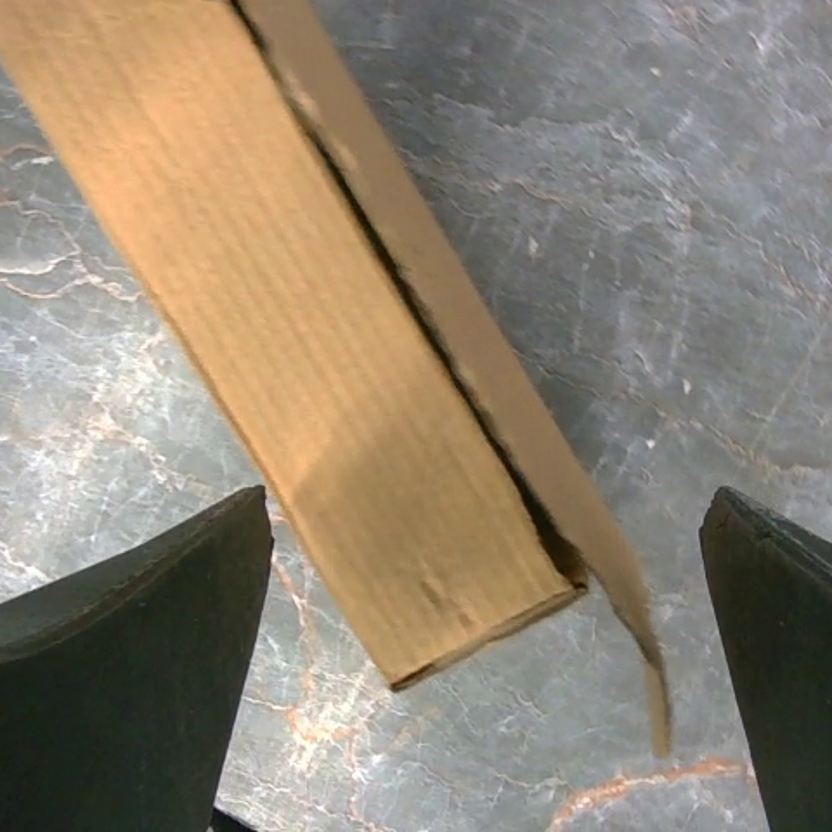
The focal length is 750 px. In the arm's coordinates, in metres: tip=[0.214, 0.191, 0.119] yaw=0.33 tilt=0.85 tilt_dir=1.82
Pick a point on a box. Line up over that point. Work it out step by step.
Box: at (214, 134)
Spot straight below the gripper: (479, 490)
Gap right in the picture ~ -0.055 m
Gap up in the picture ~ 0.076 m
Picture right, in the arm's axes = (cos(yaw), sin(yaw)) = (cos(0.33), sin(0.33)) = (0.946, 0.324)
Picture up, in the arm's axes = (-sin(yaw), cos(yaw)) = (-0.324, 0.946)
Move = gap right * picture right + gap up * picture up = -0.055 * (0.946, 0.324) + 0.076 * (-0.324, 0.946) = (-0.077, 0.054) m
Goal = tip + move = (0.214, 0.191) + (-0.077, 0.054) = (0.137, 0.245) m
Distance to move = sqrt((-0.077)**2 + 0.054**2) = 0.094 m
Already lined up (within 0.02 m)? 0.094 >= 0.02, so no
